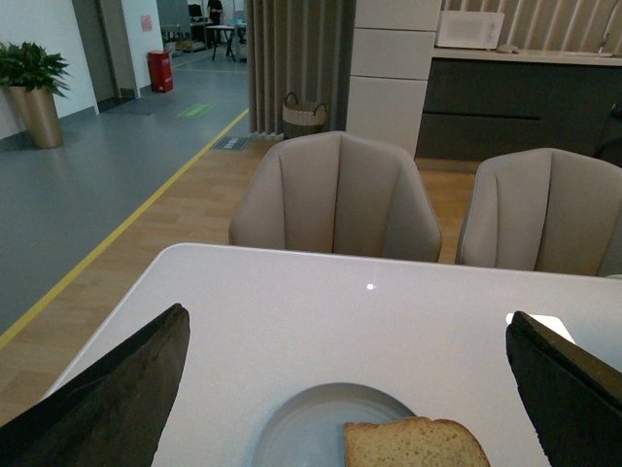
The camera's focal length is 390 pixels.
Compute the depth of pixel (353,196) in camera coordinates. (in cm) 87.8 cm
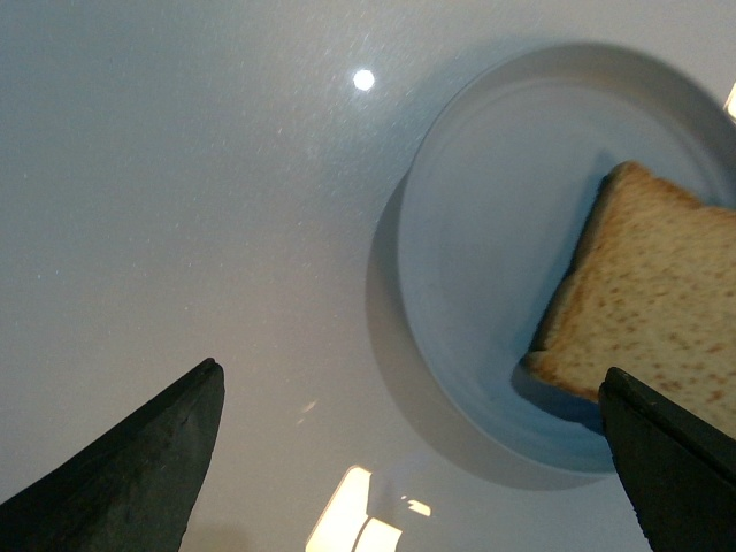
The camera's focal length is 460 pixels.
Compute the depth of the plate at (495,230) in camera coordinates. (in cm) 22.3 cm
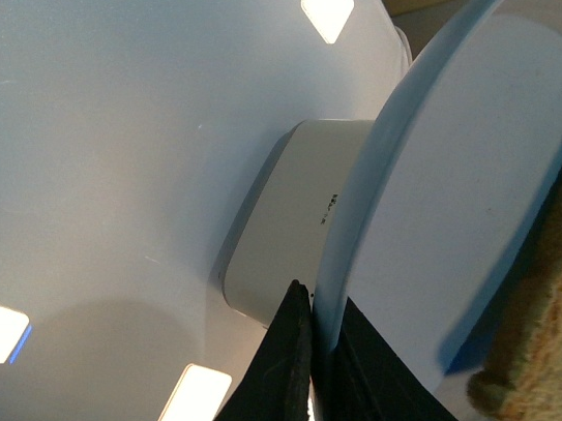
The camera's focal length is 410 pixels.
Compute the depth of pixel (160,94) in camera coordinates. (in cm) 39.2 cm
